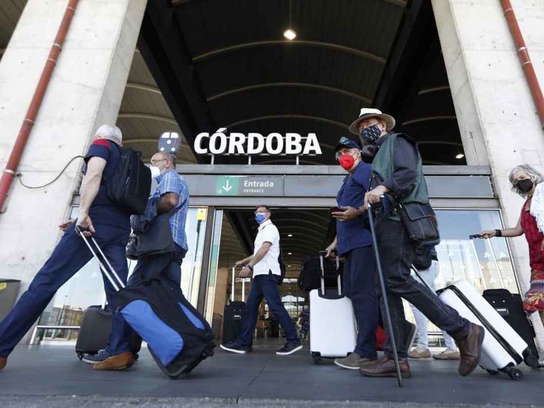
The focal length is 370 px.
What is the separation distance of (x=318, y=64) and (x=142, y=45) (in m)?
6.30

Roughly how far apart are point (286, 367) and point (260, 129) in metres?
14.9

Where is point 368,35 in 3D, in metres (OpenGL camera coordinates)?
(3.22, 5.58, -11.99)

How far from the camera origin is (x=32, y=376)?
91.7 inches

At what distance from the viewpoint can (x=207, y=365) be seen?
123 inches

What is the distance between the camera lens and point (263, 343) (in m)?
8.30

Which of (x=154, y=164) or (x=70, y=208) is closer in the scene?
(x=154, y=164)

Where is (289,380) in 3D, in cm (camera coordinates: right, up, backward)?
(11, -107, -223)

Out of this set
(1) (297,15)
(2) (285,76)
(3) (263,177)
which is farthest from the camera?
(2) (285,76)

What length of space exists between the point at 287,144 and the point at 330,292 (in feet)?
12.6

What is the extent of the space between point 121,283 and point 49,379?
3.23 ft

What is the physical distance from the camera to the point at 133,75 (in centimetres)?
1363

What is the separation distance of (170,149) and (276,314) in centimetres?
561

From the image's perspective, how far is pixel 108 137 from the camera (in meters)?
3.24

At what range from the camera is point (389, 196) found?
2501 millimetres

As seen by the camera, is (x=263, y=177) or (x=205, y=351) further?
(x=263, y=177)

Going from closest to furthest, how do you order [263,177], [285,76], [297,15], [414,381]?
[414,381] → [263,177] → [297,15] → [285,76]

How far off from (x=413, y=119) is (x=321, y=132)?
4.12 meters

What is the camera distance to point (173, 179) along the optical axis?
129 inches

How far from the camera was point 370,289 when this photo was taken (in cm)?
308

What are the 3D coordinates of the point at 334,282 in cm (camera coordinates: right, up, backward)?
(88, -110, -512)

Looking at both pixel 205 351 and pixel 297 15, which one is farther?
pixel 297 15

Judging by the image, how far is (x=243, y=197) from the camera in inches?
278
